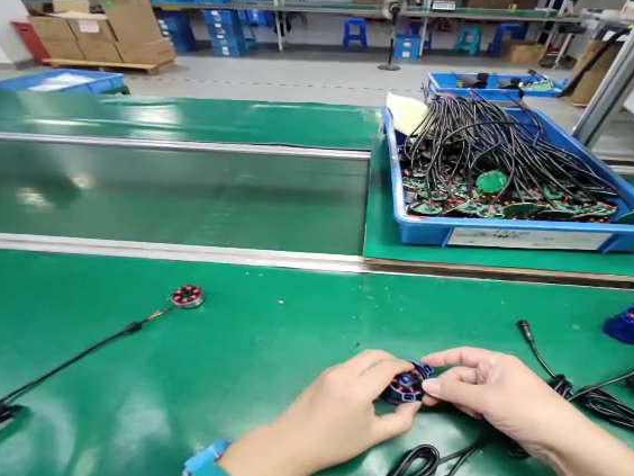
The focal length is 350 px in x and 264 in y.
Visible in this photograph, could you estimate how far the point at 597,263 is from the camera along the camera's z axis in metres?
0.46

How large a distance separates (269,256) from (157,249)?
17.9cm

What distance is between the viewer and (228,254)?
57.1 cm

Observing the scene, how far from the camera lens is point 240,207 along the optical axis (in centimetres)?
68.7

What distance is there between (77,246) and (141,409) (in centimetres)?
38.0

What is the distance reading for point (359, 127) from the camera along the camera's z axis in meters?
1.05

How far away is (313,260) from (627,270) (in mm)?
449

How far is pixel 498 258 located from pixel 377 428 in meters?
0.32

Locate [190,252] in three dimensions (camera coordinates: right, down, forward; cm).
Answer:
(-19.3, 2.9, 57.9)

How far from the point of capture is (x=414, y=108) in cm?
78.8

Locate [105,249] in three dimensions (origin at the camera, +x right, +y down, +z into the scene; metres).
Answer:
(-0.327, 0.023, 0.601)

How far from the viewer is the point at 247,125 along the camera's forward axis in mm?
1087

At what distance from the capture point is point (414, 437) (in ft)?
1.09

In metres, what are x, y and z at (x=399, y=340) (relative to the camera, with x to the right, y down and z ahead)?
(0.101, 0.163, 0.419)

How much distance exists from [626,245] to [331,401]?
48.3cm

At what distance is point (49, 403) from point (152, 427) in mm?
124

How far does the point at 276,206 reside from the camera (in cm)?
68.1

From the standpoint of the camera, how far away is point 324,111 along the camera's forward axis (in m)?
1.05
